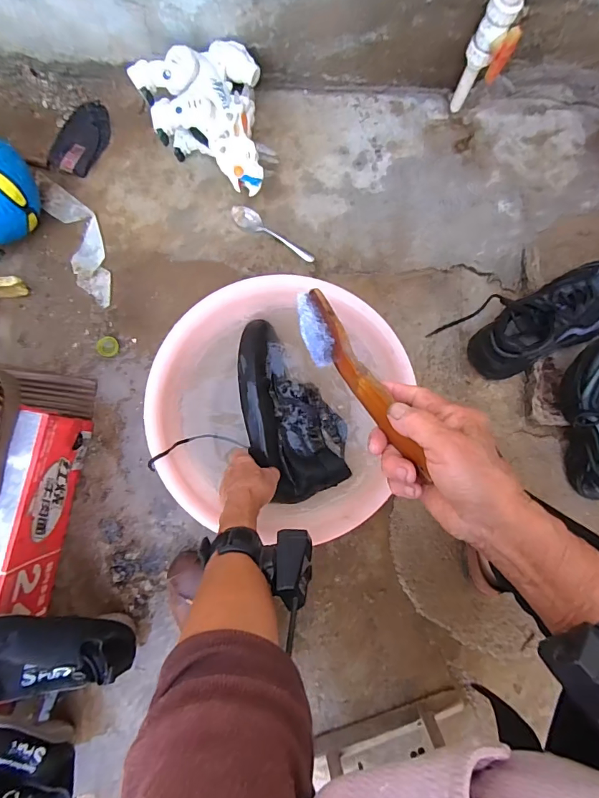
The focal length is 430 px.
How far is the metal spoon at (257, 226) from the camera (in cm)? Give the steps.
Edges: (231, 214), (314, 258)
Physical size parallel to the image plane ≈ 15.8 cm
Size in pixels = √((314 - 231)² + (258 - 214)²) = 94 px
Depth = focal length × physical size / size in pixels = 430 × 15.8 / 94 = 72.3 cm
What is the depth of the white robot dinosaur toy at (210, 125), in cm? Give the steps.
Edges: (235, 41), (236, 192)
Physical size parallel to the image plane ≈ 23.3 cm
Size in pixels = √((236 - 235)² + (192 - 41)²) = 151 px
Depth = focal length × physical size / size in pixels = 430 × 23.3 / 151 = 66.4 cm
